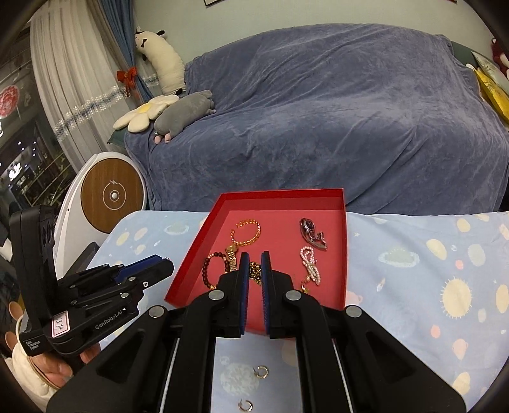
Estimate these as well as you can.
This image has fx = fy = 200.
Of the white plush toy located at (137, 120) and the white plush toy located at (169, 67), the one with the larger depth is the white plush toy located at (169, 67).
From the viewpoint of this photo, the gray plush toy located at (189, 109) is 105.1 centimeters away.
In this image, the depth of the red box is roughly 37.8 centimeters.
